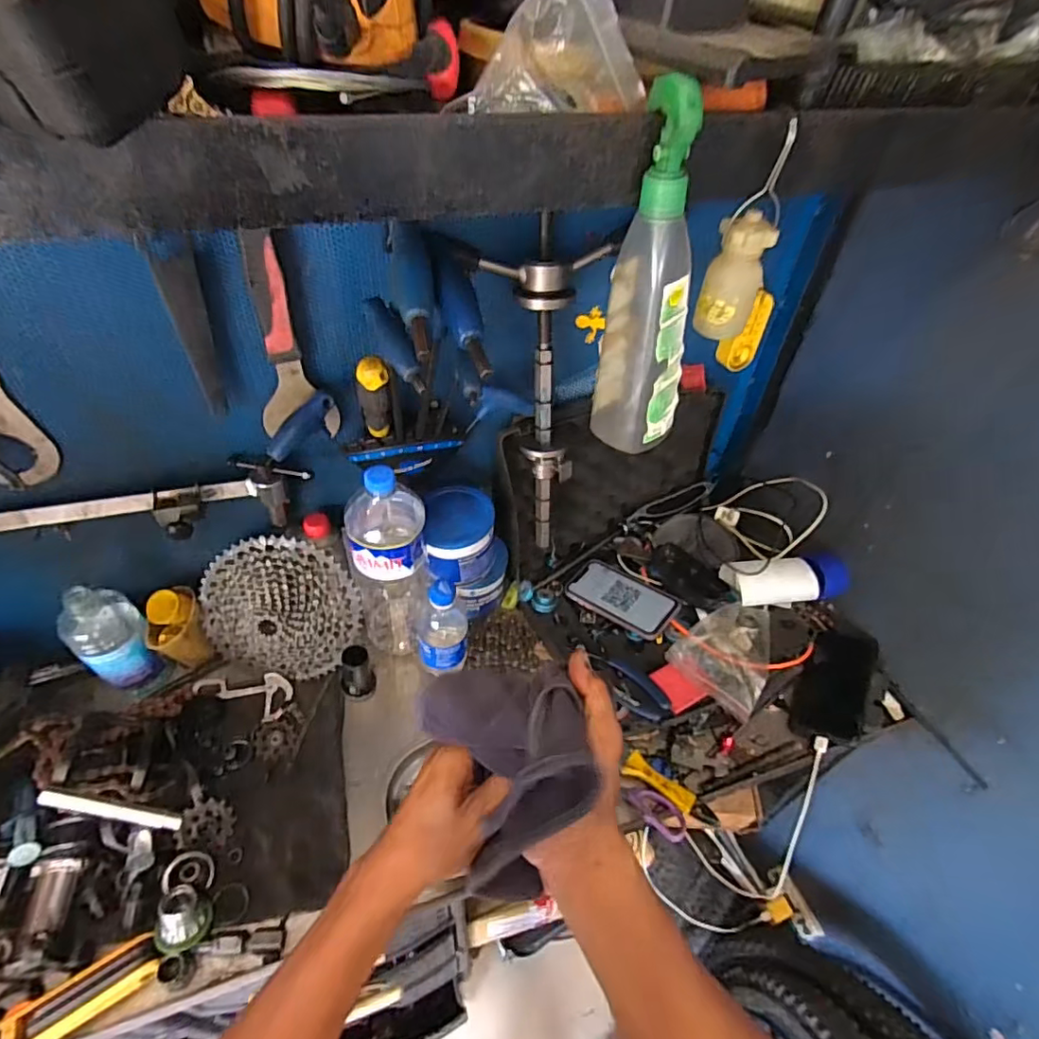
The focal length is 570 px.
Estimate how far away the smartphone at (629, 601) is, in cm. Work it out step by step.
Edges: (579, 576), (669, 624)
Real size across the line of sight ≈ 14.3 cm
Size in pixels = √((669 - 579)² + (624 - 576)²) = 102 px
Depth = focal length × real size / size in pixels = 570 × 14.3 / 102 = 79.9 cm
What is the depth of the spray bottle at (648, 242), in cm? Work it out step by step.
Edges: (681, 74), (626, 453)
Real size across the line of sight ≈ 26.3 cm
Size in pixels = √((681 - 626)² + (453 - 74)²) = 383 px
Depth = focal length × real size / size in pixels = 570 × 26.3 / 383 = 39.1 cm
